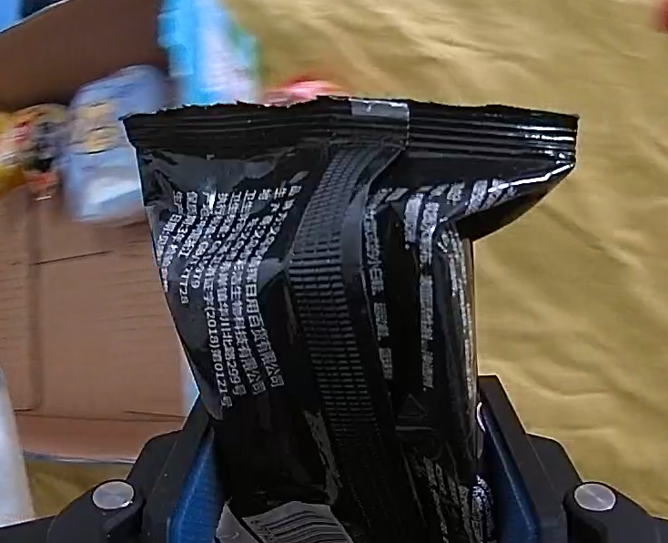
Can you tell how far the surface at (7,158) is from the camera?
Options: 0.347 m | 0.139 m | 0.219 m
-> 0.347 m
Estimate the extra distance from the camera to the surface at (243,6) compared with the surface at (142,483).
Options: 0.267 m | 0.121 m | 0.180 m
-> 0.267 m
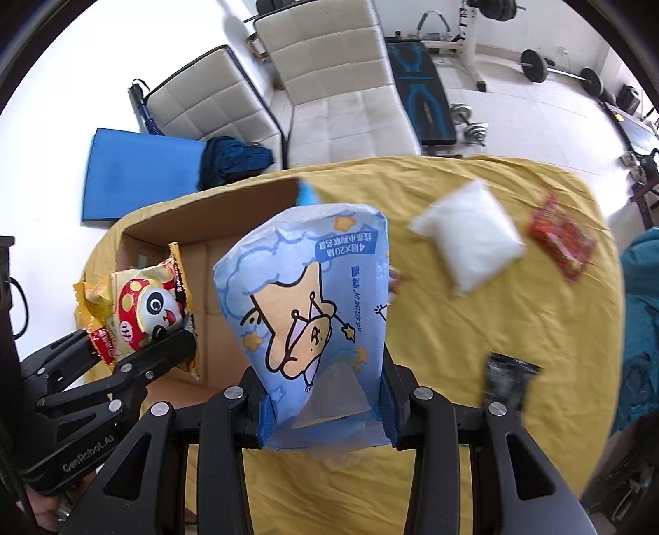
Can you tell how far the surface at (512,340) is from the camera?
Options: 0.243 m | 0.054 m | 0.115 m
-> 0.243 m
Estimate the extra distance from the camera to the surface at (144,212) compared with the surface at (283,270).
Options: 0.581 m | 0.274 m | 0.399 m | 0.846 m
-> 0.399 m
